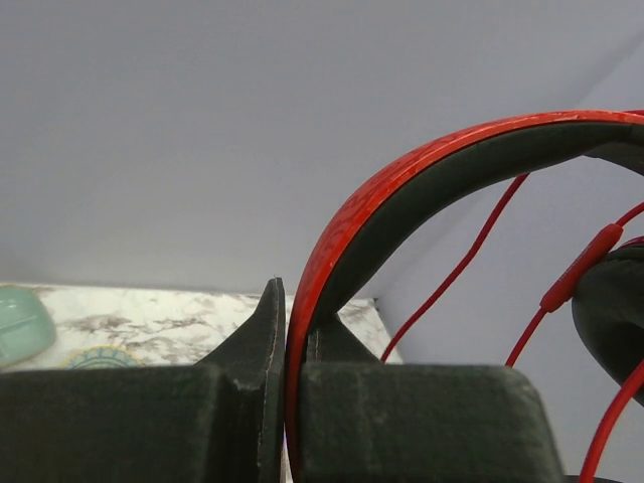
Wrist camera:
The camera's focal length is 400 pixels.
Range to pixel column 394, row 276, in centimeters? ~114.2 centimeters
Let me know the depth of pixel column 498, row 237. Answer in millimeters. ~941 millimeters
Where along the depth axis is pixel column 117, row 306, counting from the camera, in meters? ~0.734 meters
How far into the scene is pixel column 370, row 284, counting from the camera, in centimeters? ~113.5 centimeters
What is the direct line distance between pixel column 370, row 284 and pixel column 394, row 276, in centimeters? ~7.5 centimeters
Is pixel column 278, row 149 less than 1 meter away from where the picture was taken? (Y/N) Y
